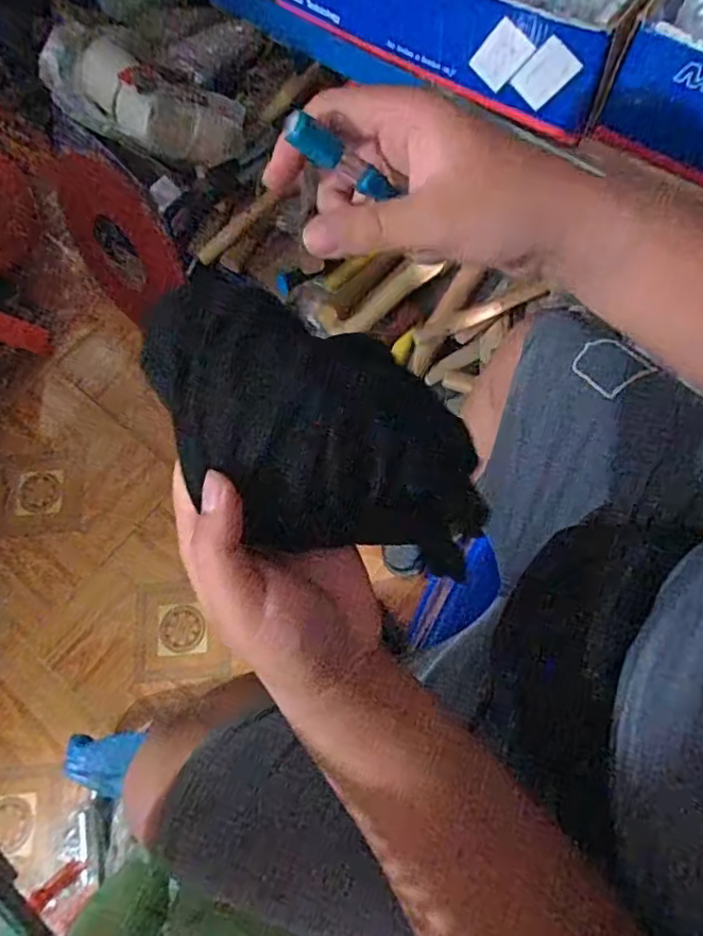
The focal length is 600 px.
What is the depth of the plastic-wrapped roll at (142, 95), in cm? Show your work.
Edge pixels: (41, 50), (238, 155)
Real span ≈ 36.0 cm
Span in the image = √((238 − 41)² + (155 − 50)²) = 223 px
Depth = focal length × real span / span in the image = 600 × 36.0 / 223 = 96.9 cm
